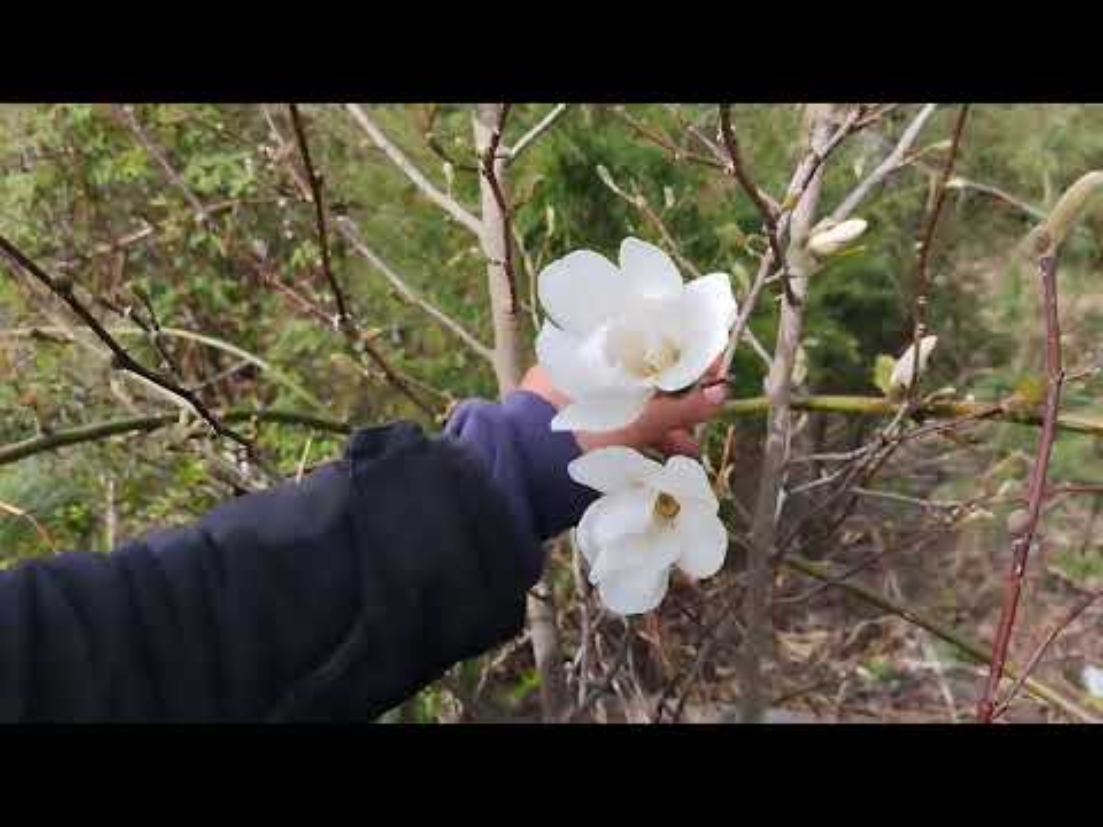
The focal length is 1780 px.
[request] What distance is the white magnolia flower at <626, 331> from the camera at?
[reply] Around 1.058 m
[request] Where along the depth axis is the surface at <690, 520>, counting from the camera?
[reply] Around 1.062 m
[request] What's the distance to the surface at <283, 614> from the camera position?
[reply] Around 1.093 m
[request] Could you work out the distance between the surface at <111, 653> and the surface at <178, 671>?
[reply] Around 0.041 m
[request] At what distance from the camera does the surface at <178, 671> appear?
[reply] Around 1.073 m
[request] depth of the surface at <111, 653>
[reply] Around 1.063 m
